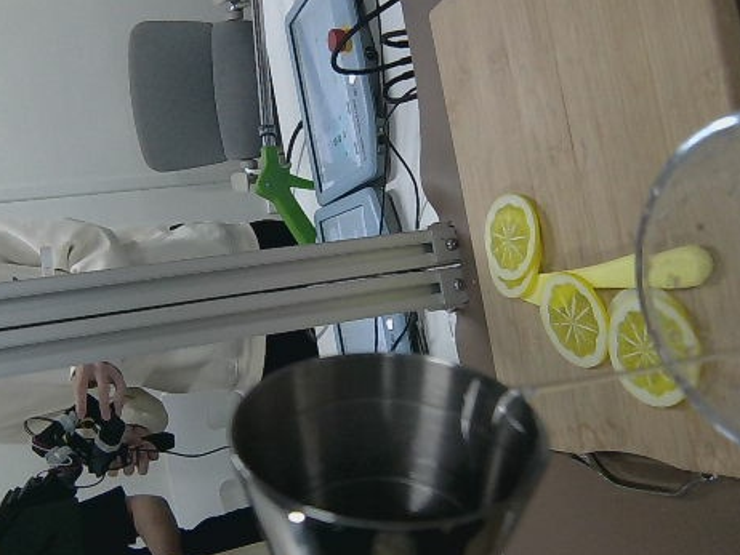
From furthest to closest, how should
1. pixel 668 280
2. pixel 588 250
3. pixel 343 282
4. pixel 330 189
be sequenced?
pixel 330 189
pixel 343 282
pixel 588 250
pixel 668 280

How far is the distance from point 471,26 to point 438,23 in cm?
4.6

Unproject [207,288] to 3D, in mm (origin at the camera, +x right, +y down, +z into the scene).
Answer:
(-116, 8, 524)

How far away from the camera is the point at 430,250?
597mm

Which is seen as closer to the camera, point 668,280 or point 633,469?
point 668,280

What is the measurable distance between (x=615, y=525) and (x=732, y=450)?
136mm

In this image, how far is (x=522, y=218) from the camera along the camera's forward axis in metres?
0.483

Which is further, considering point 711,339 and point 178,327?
point 178,327

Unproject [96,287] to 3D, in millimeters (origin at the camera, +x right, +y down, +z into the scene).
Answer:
(-186, 7, 497)

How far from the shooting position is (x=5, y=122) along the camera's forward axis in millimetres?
2313

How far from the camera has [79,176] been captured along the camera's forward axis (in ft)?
7.822

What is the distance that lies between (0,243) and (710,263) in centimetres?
137.0

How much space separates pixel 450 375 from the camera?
0.683ft

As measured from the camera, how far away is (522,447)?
18.4 cm

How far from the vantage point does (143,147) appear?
2.191 meters

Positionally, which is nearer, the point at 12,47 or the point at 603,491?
the point at 603,491

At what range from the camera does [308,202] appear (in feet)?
3.813

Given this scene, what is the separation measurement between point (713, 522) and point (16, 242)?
1.241 meters

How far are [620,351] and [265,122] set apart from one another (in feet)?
2.621

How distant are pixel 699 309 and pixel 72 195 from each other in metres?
2.456

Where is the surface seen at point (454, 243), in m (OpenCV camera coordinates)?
(0.066, -0.027, 0.597)

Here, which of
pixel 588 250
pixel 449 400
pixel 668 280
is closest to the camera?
pixel 668 280

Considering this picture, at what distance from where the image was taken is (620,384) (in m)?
0.434
